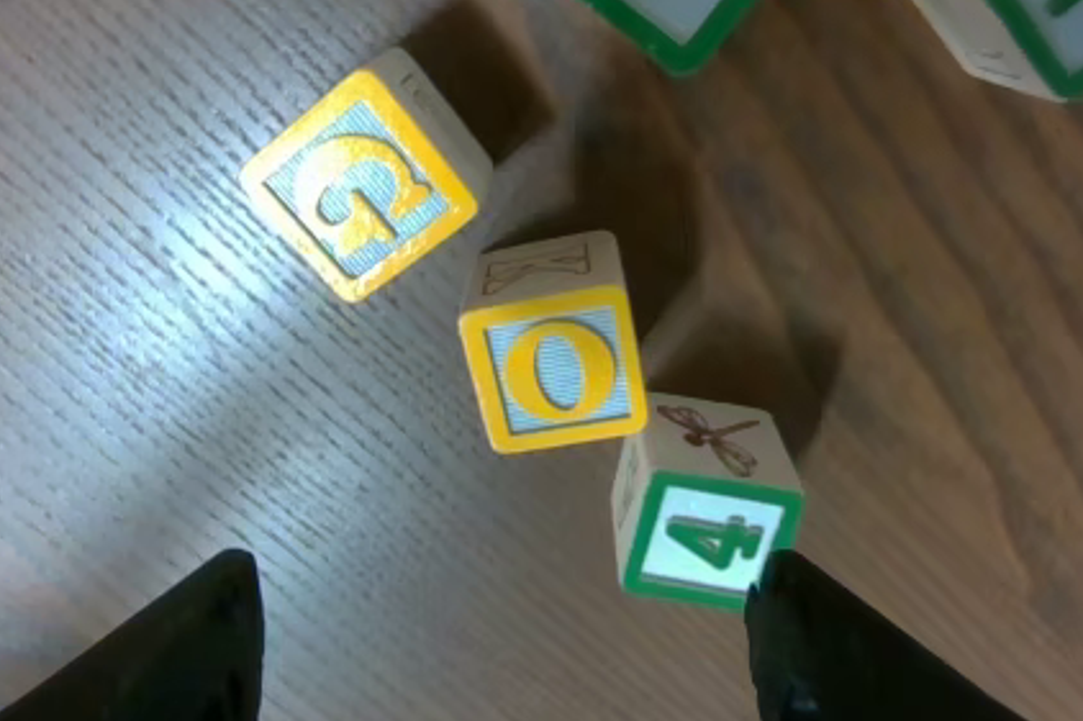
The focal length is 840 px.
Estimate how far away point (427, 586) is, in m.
0.208
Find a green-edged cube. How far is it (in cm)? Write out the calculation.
Location: (707, 486)
Endpoints: (690, 601), (723, 403)
Span in pixels = sqrt((723 - 690)^2 + (601 - 403)^2) = 201 px
Physical span: about 4.1 cm
Depth = focal length * physical span / span in pixels = 840 * 4.1 / 201 = 17.1 cm
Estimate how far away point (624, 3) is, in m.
0.123
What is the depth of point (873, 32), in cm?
15.0
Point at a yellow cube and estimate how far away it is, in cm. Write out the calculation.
Location: (370, 178)
Endpoints: (313, 107), (427, 250)
Span in pixels = sqrt((427 - 313)^2 + (250 - 107)^2) = 183 px
Physical span: about 2.9 cm
Depth = focal length * physical span / span in pixels = 840 * 2.9 / 183 = 13.3 cm
